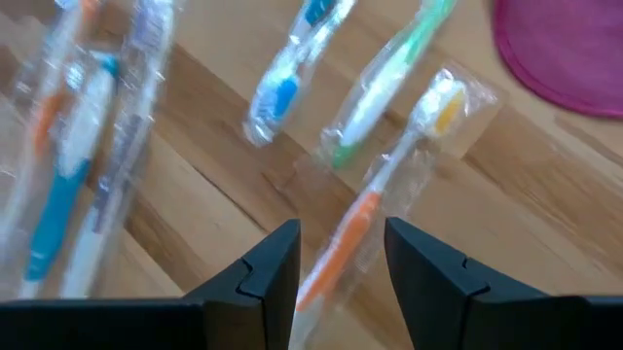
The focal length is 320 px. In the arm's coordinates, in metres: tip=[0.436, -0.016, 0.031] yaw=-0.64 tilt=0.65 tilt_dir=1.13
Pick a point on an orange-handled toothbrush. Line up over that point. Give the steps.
Orange-handled toothbrush: pixel (375, 198)
Spot straight below the gripper: (352, 235)
Error right in the image ~ 0.011 m
Error up in the image ~ 0.017 m
Image right, in the arm's axes = (cos(yaw), sin(yaw)) = (cos(-0.64), sin(-0.64)) = (0.802, -0.597)
Image up, in the arm's axes = (-sin(yaw), cos(yaw)) = (0.597, 0.802)
Move = error right * image right + error up * image up = 0.011 * (0.802, -0.597) + 0.017 * (0.597, 0.802) = (0.019, 0.007) m
Target = tip + move = (0.436, -0.016) + (0.019, 0.007) = (0.455, -0.009) m
Distance to move = sqrt(0.019**2 + 0.007**2) = 0.02025 m
Already lined up (within 0.02 m)? 0.02025 >= 0.02, so no
